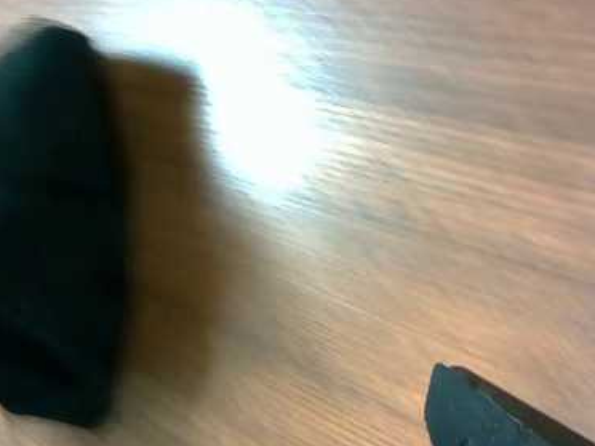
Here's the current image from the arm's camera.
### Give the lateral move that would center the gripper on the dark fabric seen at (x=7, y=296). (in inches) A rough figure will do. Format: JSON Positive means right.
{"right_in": -4}

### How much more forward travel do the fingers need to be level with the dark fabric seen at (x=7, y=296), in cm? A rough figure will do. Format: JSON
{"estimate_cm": 11}

